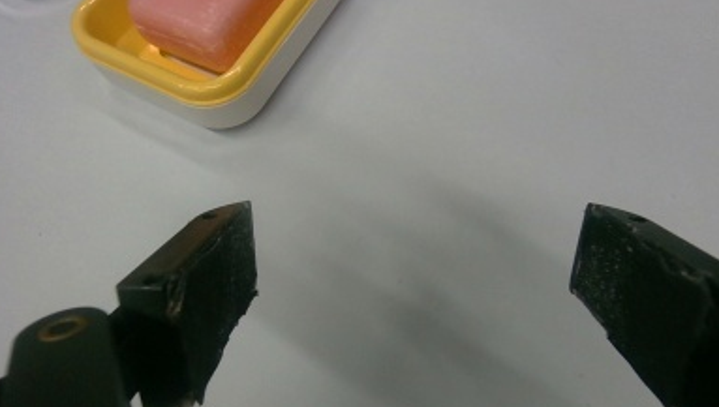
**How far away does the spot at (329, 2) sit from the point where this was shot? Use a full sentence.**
The distance from the camera to the spot at (329, 2) is 8.6 inches.

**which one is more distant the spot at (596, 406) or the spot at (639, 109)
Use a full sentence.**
Depth comparison of the spot at (596, 406) and the spot at (639, 109): the farther is the spot at (639, 109).

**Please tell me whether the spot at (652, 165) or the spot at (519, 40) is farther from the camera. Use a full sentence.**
Of the spot at (652, 165) and the spot at (519, 40), the one sitting further away is the spot at (519, 40).

